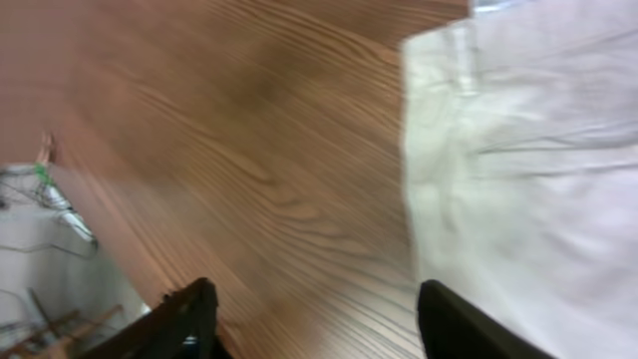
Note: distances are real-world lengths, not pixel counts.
<question>How far is the spot at (141, 219) away from the spot at (473, 209)? No need to be exact. Don't use digits.</question>
<answer>Four hundred twenty-three millimetres.</answer>
<question>Can you tell how far the spot at (398, 210) is from the camera? No need to be exact. Don't use digits.</question>
<answer>Two hundred seventy-five millimetres.</answer>
<question>What's the distance to the spot at (225, 256) from the camera position? No need to be exact. Don't use digits.</question>
<answer>Three hundred seventy-three millimetres.</answer>
